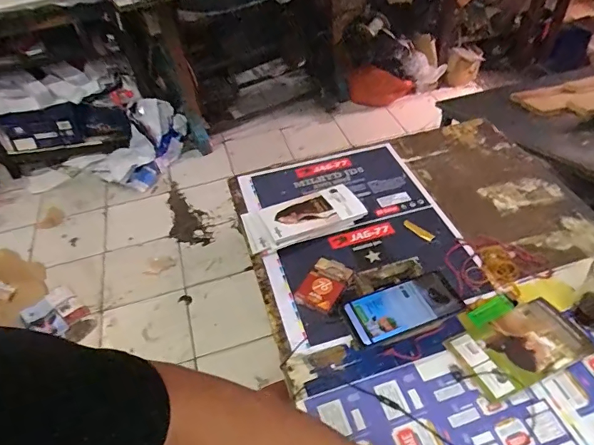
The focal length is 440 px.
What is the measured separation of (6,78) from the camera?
2.110 metres

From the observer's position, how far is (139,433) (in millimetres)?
325

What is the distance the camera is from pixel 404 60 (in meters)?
2.237

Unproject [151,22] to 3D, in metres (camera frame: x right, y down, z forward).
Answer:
(-0.699, -0.961, 2.097)

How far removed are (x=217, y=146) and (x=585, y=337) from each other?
2035mm

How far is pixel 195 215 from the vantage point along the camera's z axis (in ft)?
6.467

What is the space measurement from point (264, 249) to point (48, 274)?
1.486 metres

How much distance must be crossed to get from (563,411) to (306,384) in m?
0.319

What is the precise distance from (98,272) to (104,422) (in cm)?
165.7

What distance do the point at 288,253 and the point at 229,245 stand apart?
1.087 meters

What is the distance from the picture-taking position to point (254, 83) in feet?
8.741

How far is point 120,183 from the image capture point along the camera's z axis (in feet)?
7.081

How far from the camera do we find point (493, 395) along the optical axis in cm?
55.0

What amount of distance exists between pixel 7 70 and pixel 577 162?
93.99 inches

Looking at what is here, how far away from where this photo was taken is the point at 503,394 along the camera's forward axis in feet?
1.806

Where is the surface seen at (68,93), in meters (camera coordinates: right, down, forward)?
(-1.192, -0.674, 2.280)

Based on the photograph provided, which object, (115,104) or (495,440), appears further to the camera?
(115,104)

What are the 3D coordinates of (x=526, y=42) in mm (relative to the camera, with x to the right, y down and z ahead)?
(1270, -996, 2393)

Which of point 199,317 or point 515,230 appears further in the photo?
point 199,317

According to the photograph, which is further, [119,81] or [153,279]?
[119,81]

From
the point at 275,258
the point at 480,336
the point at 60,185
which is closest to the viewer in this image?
the point at 480,336

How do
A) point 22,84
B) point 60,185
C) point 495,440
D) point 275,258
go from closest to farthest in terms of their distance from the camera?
1. point 495,440
2. point 275,258
3. point 22,84
4. point 60,185

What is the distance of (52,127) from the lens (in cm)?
229.3
